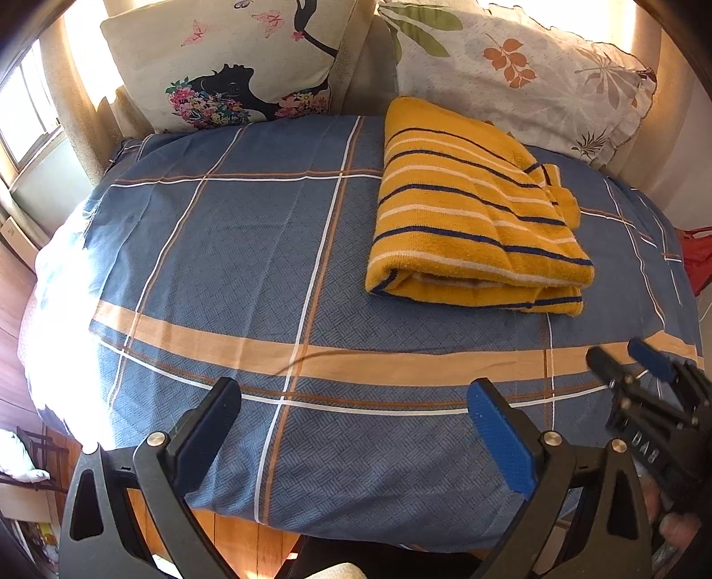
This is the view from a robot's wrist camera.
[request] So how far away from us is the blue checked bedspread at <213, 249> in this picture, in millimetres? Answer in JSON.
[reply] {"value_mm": 245}
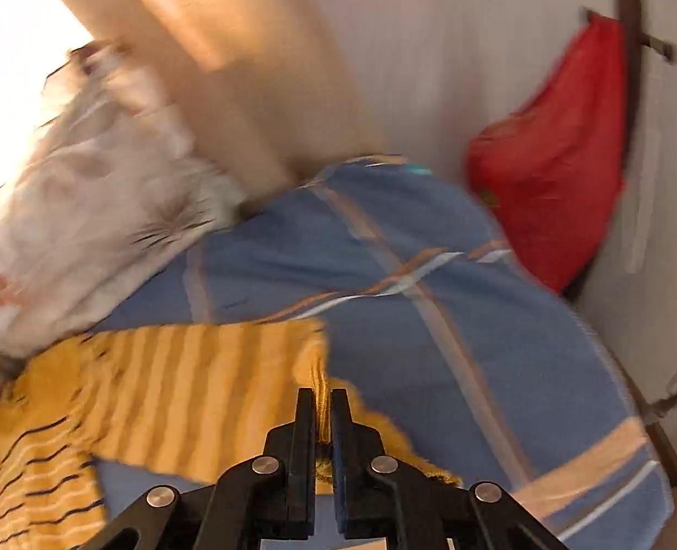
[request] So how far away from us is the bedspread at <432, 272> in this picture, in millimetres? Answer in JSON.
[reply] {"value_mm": 260}
